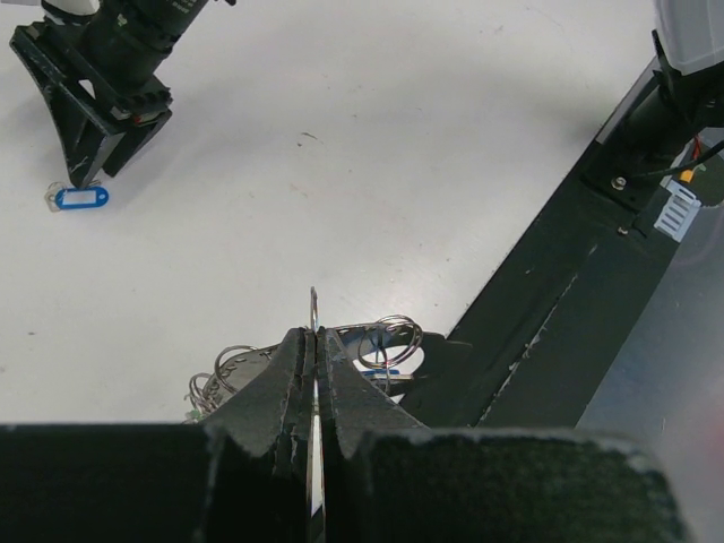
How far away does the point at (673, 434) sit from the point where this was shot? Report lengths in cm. 43.9 cm
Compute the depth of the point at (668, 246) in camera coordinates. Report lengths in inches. 20.5 in
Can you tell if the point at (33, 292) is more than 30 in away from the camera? nope
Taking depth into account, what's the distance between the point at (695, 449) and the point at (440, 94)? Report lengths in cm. 42.1 cm
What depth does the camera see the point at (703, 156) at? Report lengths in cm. 54.2 cm
